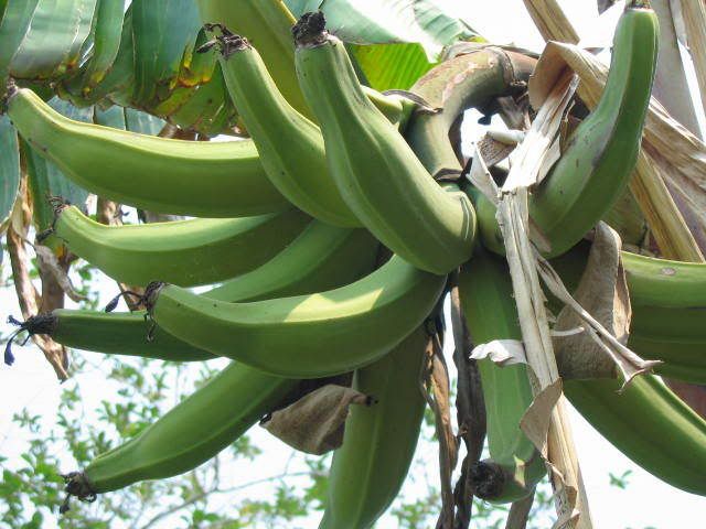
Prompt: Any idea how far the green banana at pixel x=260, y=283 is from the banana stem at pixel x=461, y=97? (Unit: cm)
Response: 22.0 cm.

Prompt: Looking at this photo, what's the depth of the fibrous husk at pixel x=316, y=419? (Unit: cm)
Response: 111.1 cm.

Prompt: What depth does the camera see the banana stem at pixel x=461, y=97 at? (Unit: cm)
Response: 120.8 cm.

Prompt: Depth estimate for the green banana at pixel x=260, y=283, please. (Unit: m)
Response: 1.125 m.

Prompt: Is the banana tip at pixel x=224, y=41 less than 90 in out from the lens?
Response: Yes.

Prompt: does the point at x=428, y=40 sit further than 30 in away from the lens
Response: Yes.

